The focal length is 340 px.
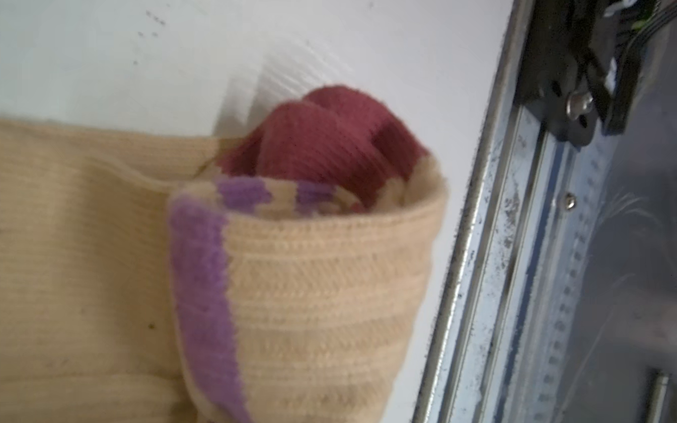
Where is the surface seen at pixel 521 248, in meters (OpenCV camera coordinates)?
(0.097, 0.020, 0.191)

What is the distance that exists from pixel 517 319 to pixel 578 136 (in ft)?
0.332

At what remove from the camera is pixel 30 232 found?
6.2cm

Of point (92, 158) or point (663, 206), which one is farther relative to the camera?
point (663, 206)

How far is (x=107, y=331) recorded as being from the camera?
0.072m

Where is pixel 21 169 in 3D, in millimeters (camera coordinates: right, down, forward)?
(-63, -8, 61)

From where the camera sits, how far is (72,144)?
0.067 meters

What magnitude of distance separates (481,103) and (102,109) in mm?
152

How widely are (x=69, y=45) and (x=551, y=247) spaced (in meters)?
0.234

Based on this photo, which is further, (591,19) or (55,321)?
(591,19)

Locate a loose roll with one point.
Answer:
[310,301]

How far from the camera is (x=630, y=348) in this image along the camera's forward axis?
31.0cm

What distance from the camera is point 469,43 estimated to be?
0.516 ft

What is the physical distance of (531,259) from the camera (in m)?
0.197

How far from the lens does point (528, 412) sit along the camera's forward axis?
0.205 m

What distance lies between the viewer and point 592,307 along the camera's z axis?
9.87 inches

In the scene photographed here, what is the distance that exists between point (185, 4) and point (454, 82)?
111mm

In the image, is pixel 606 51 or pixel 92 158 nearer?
pixel 92 158
